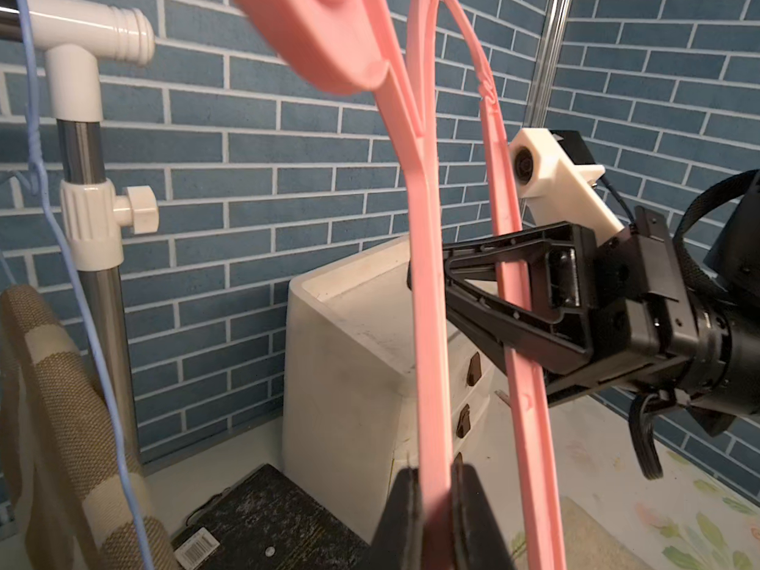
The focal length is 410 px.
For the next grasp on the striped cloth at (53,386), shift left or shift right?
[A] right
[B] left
B
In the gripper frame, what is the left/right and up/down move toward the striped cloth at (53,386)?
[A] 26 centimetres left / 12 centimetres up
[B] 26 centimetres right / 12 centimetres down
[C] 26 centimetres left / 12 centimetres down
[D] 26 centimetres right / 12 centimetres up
C
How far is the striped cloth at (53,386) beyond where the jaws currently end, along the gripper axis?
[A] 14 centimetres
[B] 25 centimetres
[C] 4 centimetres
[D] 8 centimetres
A
